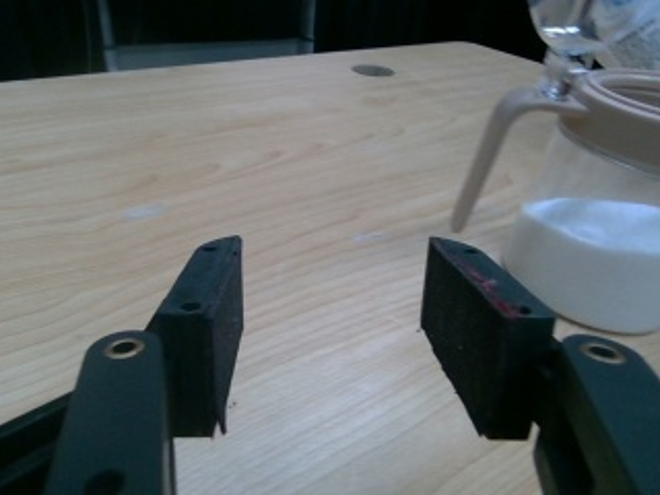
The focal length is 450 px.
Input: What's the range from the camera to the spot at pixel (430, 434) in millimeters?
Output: 157 millimetres.
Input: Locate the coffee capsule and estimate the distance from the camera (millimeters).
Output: Not visible.
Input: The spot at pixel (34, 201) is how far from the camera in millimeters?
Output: 243 millimetres.
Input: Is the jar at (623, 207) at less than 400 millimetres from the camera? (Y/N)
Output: Y.
